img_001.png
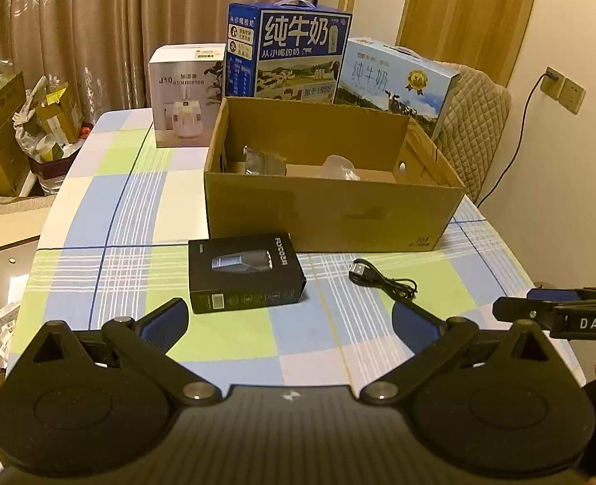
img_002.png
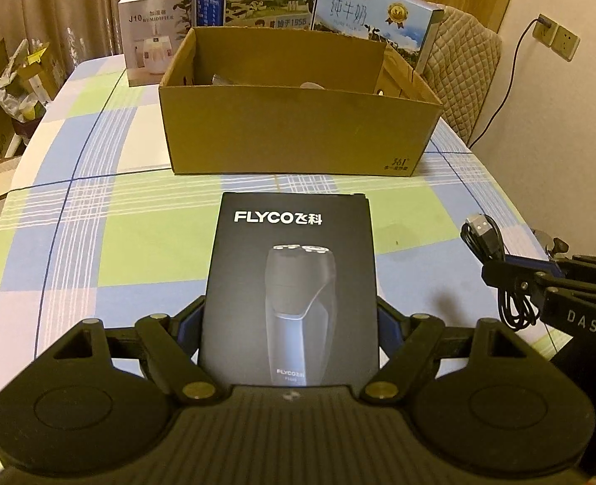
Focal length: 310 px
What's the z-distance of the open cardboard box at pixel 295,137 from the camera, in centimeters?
34.2
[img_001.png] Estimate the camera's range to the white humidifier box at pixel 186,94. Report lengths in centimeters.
47.3
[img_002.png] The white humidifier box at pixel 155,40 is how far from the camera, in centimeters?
41.7
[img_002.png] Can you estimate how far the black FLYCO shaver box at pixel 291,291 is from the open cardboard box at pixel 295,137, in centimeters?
25.5
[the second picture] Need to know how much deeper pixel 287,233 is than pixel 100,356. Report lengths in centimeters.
7.6
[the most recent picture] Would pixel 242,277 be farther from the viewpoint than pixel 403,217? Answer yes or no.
no
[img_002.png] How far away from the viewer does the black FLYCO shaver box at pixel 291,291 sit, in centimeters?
12.9
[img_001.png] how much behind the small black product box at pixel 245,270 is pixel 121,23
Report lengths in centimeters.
66.0
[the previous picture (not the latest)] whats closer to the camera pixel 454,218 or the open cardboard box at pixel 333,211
open cardboard box at pixel 333,211
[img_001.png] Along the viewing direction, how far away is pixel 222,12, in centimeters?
113.8
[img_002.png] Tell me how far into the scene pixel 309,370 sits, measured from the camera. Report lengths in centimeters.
11.5
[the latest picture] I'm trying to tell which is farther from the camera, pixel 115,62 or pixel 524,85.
pixel 524,85
